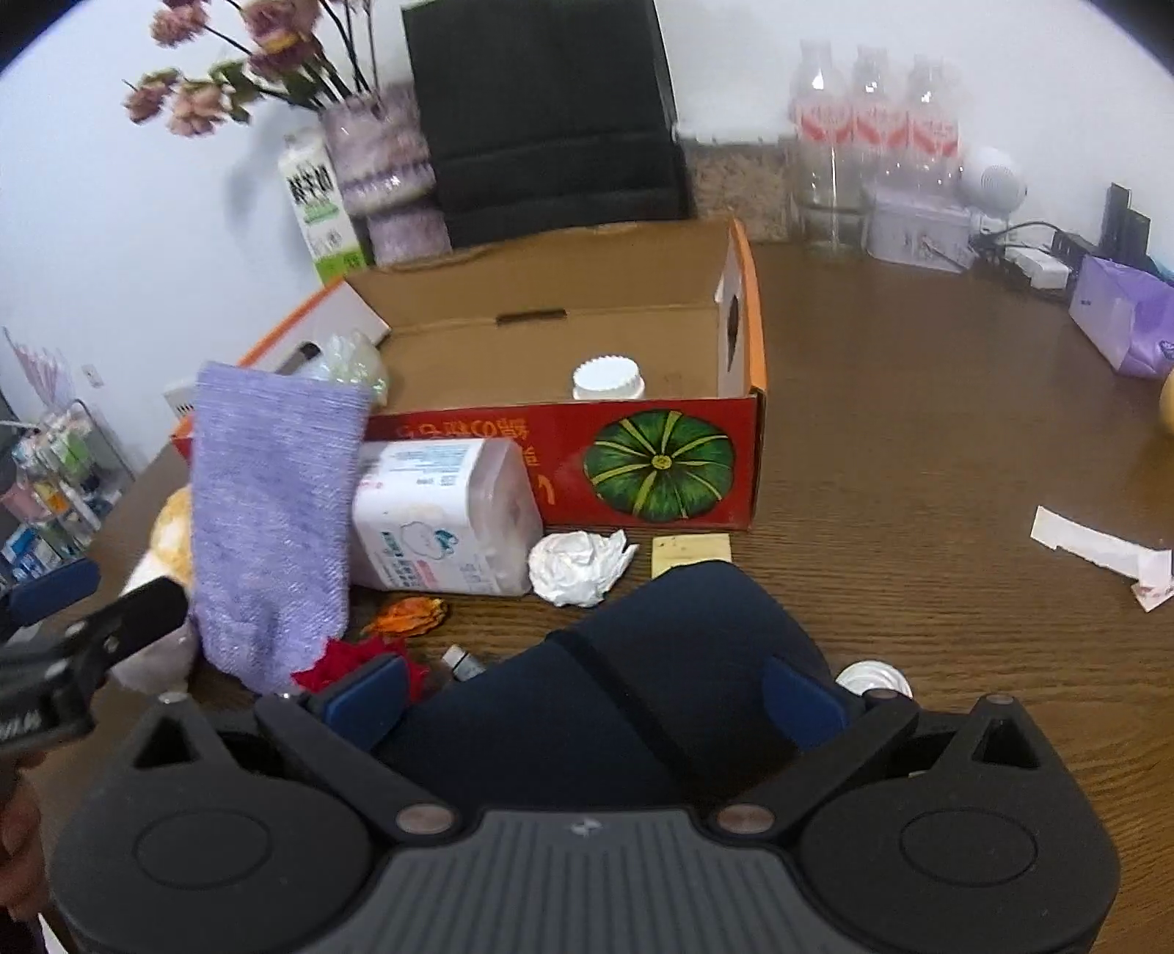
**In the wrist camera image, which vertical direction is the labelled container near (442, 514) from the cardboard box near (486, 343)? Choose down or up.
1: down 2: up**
1

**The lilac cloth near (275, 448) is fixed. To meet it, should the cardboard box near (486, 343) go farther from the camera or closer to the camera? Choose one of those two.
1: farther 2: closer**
2

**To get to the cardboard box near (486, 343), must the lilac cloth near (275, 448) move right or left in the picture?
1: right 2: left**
1

